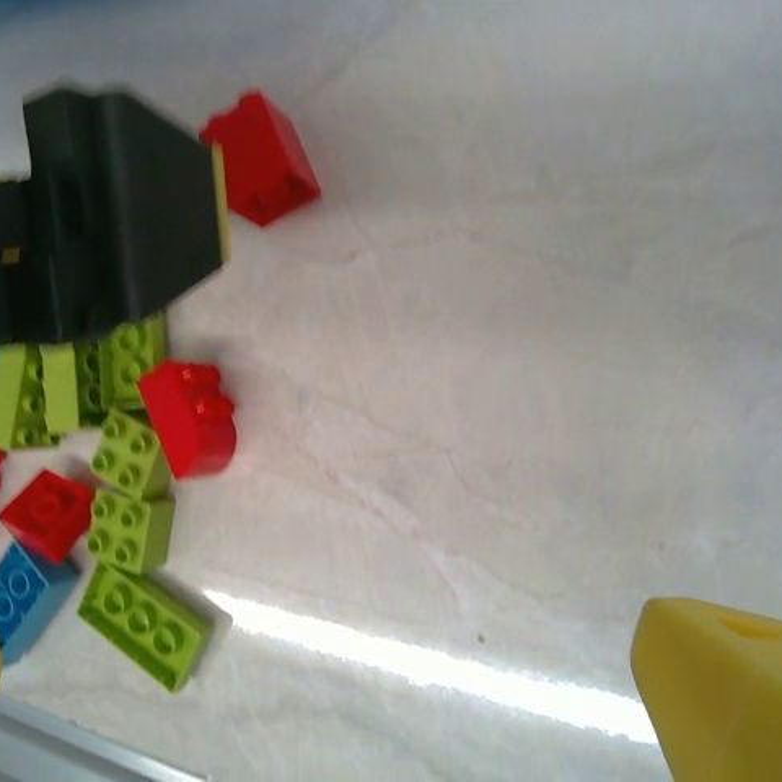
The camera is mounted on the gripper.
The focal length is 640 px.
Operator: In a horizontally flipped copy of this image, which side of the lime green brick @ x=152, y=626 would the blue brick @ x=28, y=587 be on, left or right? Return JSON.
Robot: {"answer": "right"}
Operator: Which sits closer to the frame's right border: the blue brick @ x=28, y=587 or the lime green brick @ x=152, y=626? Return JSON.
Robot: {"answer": "the lime green brick"}
